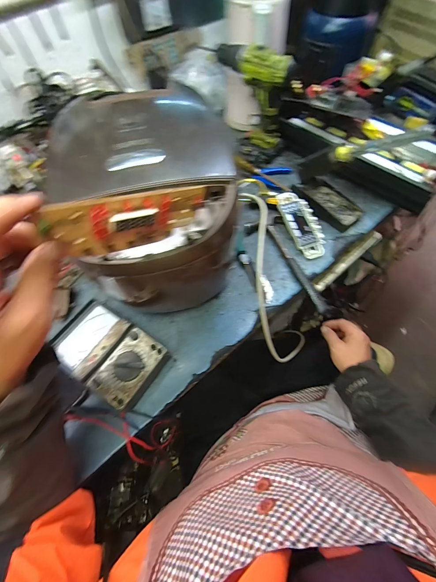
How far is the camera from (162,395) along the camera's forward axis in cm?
42.2

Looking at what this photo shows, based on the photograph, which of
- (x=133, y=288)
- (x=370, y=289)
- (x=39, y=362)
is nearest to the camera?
(x=39, y=362)

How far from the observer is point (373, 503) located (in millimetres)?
215

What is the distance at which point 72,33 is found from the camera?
661mm

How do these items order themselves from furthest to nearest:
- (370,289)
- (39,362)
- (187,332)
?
(370,289) → (187,332) → (39,362)

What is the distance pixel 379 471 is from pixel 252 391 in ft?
1.169

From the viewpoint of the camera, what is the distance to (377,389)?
0.468 m

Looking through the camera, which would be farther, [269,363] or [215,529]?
[269,363]

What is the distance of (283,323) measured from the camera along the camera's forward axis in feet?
3.472

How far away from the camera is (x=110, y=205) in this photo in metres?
0.219

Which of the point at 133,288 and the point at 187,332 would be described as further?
the point at 187,332

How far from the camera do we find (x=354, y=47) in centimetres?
69.3

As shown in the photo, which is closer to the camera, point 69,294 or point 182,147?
point 182,147

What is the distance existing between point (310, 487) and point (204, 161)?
1.183 feet

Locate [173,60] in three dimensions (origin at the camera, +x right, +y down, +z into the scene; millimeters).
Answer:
(-134, -698, 787)

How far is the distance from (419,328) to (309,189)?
1.063m

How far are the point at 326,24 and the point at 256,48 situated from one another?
314mm

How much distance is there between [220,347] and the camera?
1.474 feet

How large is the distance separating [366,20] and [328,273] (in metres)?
0.671

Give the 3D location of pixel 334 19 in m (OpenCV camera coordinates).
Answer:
(0.302, -0.702, 0.674)

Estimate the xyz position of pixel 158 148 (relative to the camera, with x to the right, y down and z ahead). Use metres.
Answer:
(-0.074, -0.177, 0.324)

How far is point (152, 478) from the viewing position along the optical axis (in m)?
0.988

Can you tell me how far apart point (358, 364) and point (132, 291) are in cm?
44.0
